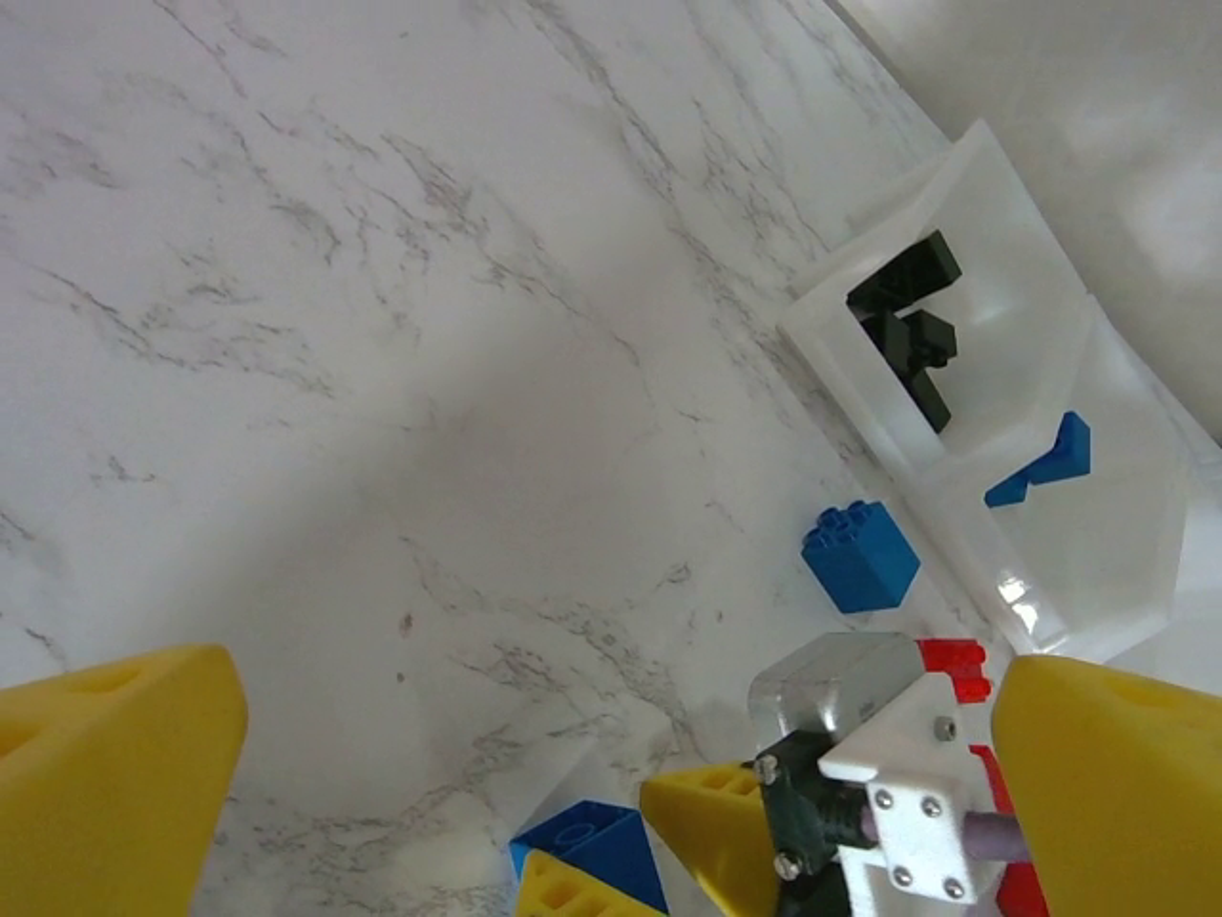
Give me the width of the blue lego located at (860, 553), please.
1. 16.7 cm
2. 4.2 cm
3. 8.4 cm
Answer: 2
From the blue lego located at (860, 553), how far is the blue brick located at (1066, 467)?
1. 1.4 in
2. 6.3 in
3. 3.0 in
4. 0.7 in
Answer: 2
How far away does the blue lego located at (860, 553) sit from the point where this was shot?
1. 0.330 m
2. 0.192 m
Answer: 1
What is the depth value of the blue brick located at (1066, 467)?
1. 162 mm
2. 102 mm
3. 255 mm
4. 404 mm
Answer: 4
